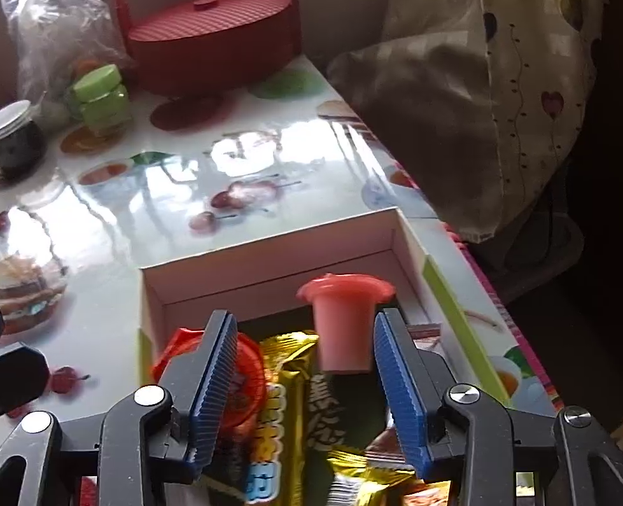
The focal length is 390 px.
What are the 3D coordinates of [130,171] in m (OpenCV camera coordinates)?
(-0.160, -0.069, 0.313)

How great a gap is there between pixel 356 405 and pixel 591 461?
128 millimetres

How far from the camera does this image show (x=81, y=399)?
0.595ft

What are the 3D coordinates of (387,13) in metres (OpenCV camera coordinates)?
(0.135, -0.408, 0.574)

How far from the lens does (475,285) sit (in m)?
0.22

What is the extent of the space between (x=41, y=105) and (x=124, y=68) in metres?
0.11

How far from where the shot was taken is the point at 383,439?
14.8cm

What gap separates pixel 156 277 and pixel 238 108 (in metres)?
0.23

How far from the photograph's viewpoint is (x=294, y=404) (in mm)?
158

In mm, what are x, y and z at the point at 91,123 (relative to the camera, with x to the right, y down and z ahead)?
(-233, -133, 349)

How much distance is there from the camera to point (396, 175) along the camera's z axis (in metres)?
0.28

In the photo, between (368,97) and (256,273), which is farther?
(368,97)

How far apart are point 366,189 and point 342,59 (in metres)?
0.45

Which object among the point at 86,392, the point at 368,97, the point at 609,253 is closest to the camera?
the point at 86,392

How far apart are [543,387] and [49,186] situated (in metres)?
0.42

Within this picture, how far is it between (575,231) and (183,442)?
77.3cm

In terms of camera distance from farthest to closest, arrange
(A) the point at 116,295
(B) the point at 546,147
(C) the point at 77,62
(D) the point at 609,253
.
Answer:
(D) the point at 609,253 > (B) the point at 546,147 > (C) the point at 77,62 > (A) the point at 116,295

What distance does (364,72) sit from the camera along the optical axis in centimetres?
58.3

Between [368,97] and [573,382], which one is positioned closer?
[368,97]

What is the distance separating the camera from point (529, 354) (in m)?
0.18

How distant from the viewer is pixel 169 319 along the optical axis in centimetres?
21.1

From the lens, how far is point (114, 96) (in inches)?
13.46

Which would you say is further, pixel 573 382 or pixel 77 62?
pixel 573 382
